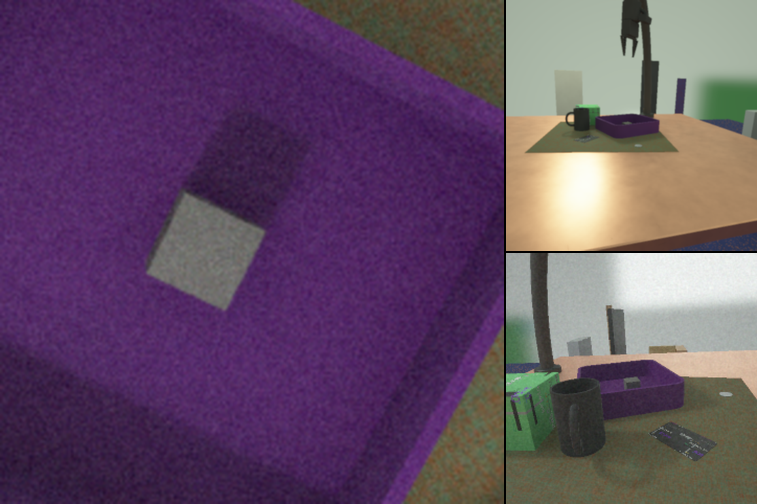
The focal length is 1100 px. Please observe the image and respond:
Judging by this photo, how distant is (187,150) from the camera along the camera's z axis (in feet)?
1.414

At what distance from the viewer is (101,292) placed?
0.434m

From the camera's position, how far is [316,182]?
17.24 inches

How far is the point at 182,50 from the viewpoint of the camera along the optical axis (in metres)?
0.426
